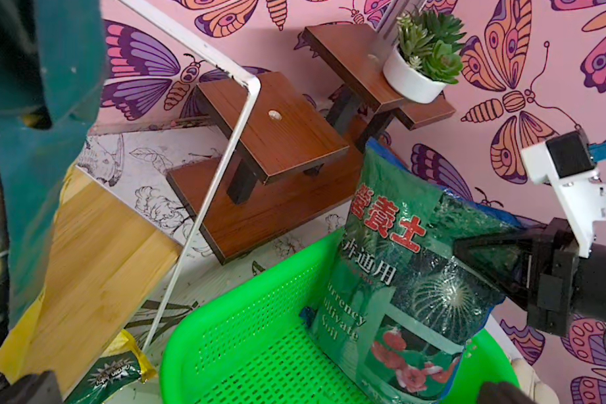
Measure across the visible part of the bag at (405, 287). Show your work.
Real size ≈ 23.2 cm
Opposite edges: (360, 388), (449, 191)
Apparent size = √((449 - 360)² + (388 - 191)²) = 216 px
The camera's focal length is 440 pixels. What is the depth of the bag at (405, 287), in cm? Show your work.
Depth = focal length × real size / apparent size = 440 × 23.2 / 216 = 47.3 cm
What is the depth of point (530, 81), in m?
0.678
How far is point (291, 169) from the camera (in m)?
0.494
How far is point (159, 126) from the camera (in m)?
0.721
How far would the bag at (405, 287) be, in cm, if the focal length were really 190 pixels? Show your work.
Depth = focal length × real size / apparent size = 190 × 23.2 / 216 = 20.4 cm
